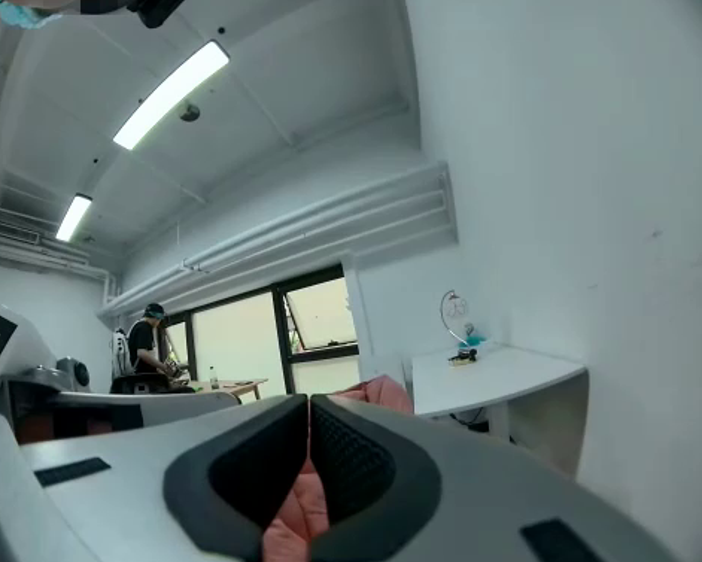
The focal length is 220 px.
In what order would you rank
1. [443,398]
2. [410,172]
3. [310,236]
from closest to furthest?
[443,398] < [410,172] < [310,236]

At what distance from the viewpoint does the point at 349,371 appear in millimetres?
2154

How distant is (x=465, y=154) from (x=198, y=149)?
8.576ft

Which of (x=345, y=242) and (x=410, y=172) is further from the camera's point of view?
(x=345, y=242)

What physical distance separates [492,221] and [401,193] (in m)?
0.855

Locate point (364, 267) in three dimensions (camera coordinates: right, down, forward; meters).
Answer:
(0.122, -0.121, 2.036)

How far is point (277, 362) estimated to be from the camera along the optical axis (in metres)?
2.320

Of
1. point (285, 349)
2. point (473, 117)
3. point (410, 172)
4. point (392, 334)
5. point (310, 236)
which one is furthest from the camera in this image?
point (285, 349)

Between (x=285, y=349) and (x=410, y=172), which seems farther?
(x=285, y=349)

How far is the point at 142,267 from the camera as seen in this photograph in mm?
2762

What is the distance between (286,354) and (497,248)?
2115mm

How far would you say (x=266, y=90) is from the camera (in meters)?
1.657

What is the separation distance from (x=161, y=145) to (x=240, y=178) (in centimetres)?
101.7

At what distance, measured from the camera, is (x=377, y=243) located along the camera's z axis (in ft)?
6.723

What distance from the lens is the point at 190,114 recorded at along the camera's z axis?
126.4 cm

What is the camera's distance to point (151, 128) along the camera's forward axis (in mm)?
1132

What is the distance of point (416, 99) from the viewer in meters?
1.712

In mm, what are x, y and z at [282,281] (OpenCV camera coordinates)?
(-788, -2, 2508)

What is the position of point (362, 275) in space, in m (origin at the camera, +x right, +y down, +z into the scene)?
(0.108, -0.054, 2.026)

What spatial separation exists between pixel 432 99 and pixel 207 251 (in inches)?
85.66

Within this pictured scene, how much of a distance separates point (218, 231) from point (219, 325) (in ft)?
4.151

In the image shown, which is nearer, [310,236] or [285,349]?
[310,236]

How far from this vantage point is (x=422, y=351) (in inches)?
68.90
